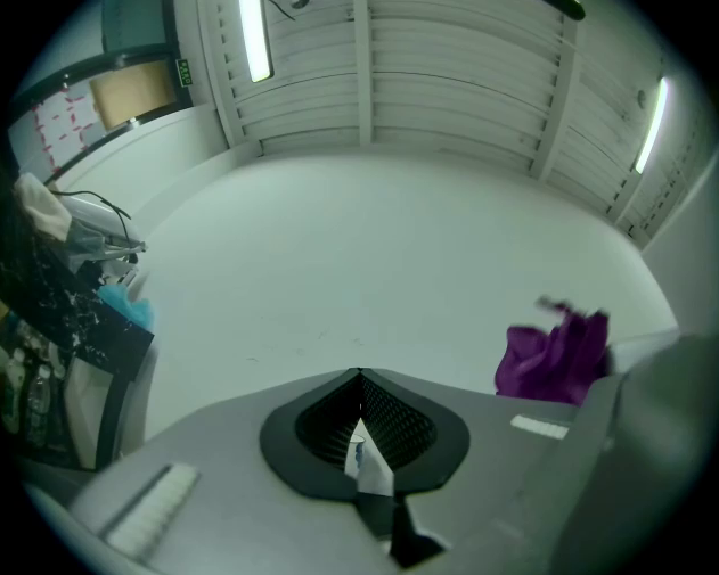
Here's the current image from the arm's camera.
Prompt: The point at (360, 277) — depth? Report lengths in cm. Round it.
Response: Roughly 42cm.

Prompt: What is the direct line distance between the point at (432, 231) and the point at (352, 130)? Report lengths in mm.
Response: Roughly 1709mm.

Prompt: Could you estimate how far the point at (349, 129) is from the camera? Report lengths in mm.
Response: Roughly 1396mm.

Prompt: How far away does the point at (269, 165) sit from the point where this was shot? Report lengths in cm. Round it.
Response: Roughly 123cm.

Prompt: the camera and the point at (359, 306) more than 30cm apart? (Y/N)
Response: Y.

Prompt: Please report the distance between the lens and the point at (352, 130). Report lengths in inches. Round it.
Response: Roughly 55in.

